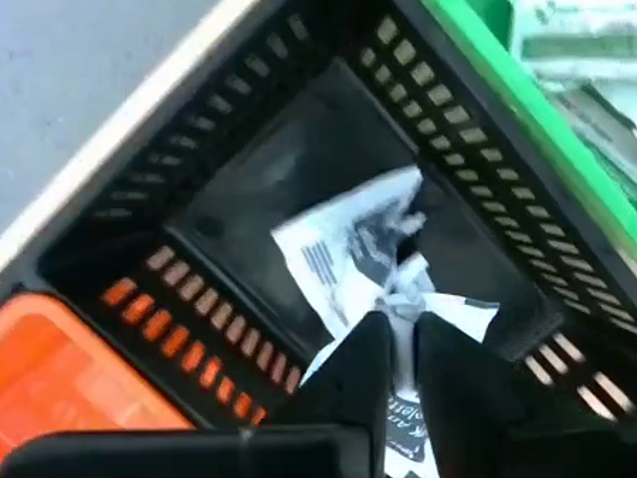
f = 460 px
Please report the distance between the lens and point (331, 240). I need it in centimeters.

15.0

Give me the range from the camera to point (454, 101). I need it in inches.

4.4

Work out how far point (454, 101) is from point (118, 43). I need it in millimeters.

114

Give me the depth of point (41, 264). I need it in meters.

0.115

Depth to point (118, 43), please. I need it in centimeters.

15.8

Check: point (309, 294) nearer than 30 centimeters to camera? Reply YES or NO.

YES

